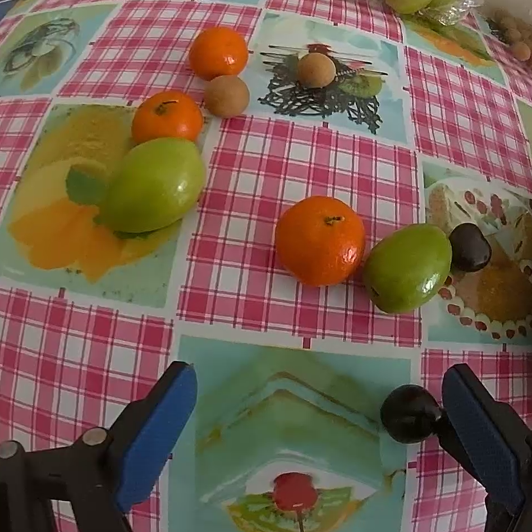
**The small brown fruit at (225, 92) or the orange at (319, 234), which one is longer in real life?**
the orange

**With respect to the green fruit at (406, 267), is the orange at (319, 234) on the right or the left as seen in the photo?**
left

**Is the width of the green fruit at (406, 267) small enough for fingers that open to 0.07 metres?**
yes

